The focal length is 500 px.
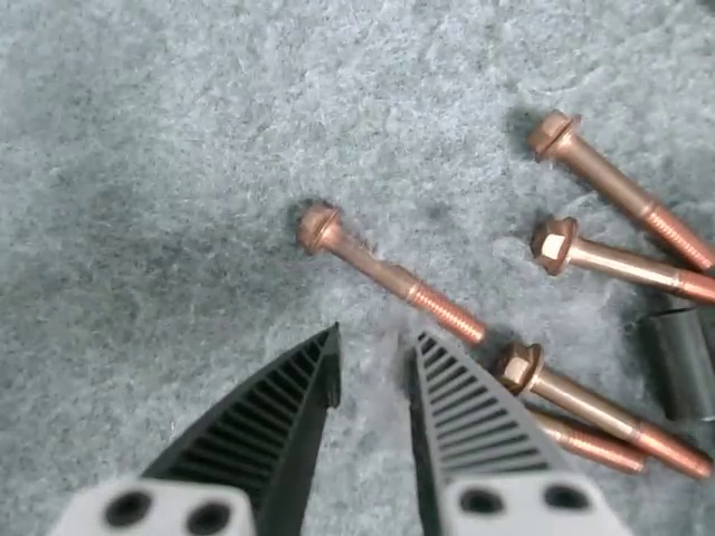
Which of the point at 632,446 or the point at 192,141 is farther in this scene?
the point at 192,141

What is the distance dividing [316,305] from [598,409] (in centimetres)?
10.1

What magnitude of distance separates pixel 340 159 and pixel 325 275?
44 mm

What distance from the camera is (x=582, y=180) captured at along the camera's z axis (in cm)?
17.8

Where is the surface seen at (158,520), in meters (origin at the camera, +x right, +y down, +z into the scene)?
(-0.028, 0.035, 0.070)

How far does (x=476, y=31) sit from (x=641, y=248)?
0.099 m

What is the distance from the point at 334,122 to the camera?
18.9 centimetres

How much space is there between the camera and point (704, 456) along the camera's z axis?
0.163 metres

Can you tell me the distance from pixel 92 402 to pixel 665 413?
20.0 cm

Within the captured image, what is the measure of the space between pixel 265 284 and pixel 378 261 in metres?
0.042

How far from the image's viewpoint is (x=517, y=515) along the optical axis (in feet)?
0.231

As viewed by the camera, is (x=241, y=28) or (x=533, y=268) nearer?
(x=533, y=268)

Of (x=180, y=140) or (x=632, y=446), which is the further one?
(x=180, y=140)

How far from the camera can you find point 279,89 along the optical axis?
0.193 metres

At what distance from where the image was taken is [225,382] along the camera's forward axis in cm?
18.2

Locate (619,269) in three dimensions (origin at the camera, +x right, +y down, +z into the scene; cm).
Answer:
(8.7, 0.1, 16.8)

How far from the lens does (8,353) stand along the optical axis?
19.1 cm

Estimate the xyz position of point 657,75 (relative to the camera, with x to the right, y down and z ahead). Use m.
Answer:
(0.108, -0.069, 0.181)

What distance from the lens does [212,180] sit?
0.628 feet

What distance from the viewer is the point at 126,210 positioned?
193 mm

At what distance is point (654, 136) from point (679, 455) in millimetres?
108
